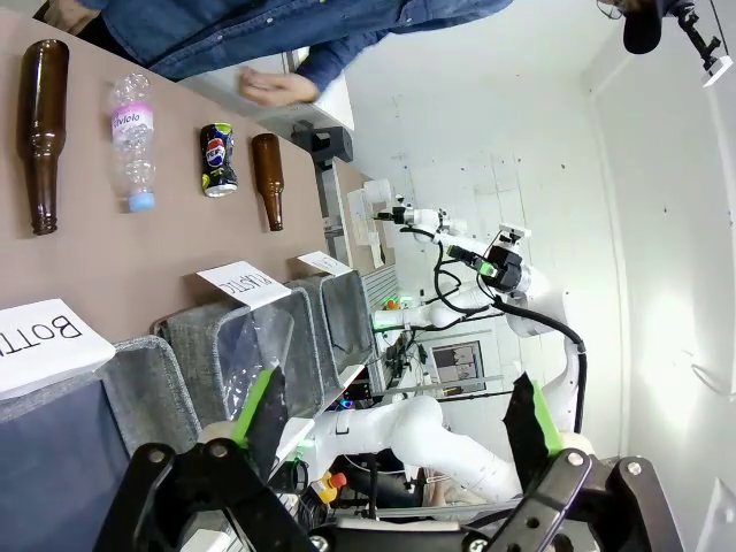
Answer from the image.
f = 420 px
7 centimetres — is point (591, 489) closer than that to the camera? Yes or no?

no

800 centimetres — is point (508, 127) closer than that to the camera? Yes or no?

yes

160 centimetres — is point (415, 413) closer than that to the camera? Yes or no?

yes

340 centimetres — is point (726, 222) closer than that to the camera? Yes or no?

yes

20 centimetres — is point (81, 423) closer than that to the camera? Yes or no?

no

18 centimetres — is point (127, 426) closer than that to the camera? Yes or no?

no

